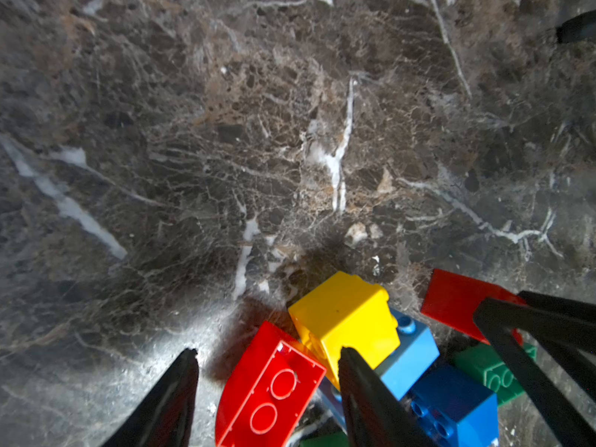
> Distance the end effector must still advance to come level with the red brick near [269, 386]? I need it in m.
approx. 0.006 m
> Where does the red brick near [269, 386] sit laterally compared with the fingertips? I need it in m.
0.002 m to the right
